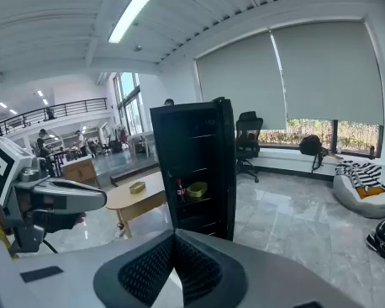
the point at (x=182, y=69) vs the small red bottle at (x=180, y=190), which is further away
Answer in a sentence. It's the point at (x=182, y=69).
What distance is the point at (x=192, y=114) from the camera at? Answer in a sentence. I'd say 69 cm.
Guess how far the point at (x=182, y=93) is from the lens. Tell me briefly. Around 312 cm.
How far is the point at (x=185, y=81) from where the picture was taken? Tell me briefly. Looks like 299 cm.
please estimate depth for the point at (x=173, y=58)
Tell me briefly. Roughly 302 cm from the viewpoint.
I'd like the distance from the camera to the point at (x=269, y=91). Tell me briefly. 201 cm, roughly.
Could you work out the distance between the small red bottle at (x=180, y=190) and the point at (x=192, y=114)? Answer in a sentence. I'd say 46 cm.
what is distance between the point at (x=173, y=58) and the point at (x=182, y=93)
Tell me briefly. Roughly 103 cm.
